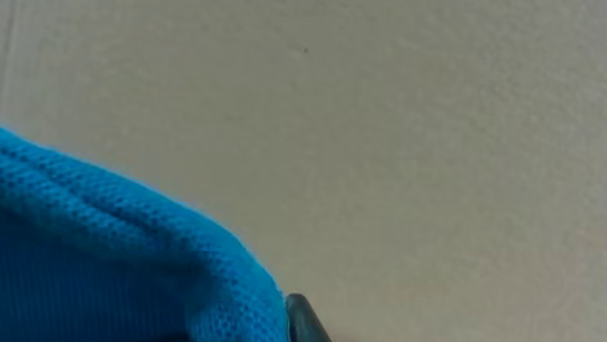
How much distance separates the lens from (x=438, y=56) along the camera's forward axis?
0.723ft

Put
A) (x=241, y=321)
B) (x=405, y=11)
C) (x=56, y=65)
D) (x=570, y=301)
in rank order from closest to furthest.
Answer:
(x=241, y=321)
(x=405, y=11)
(x=56, y=65)
(x=570, y=301)

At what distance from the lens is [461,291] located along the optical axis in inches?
10.63

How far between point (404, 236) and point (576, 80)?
4.20 inches

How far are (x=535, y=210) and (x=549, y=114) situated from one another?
0.158ft

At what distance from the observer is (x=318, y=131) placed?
0.240 metres

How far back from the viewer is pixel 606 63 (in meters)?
0.216

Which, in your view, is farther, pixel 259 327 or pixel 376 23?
pixel 376 23

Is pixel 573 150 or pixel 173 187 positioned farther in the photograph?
pixel 173 187

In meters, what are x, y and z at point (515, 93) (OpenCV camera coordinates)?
(0.094, -0.035, 0.224)

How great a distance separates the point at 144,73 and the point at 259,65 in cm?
5.7

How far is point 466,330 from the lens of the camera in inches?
11.02

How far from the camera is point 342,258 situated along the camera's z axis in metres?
0.269

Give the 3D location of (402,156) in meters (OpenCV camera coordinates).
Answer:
(0.047, -0.007, 0.241)

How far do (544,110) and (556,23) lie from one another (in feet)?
0.125

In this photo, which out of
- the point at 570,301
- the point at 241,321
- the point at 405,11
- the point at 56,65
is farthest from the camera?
the point at 570,301

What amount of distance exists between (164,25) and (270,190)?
0.096 meters

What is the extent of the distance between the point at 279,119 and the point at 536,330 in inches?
6.94

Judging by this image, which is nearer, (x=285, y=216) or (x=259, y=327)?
(x=259, y=327)

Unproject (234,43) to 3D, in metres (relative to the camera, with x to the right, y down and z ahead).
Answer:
(-0.032, -0.059, 0.226)

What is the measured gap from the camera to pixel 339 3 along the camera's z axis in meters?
0.214

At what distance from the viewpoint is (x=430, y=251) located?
10.29 inches

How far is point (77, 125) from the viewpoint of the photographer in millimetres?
250
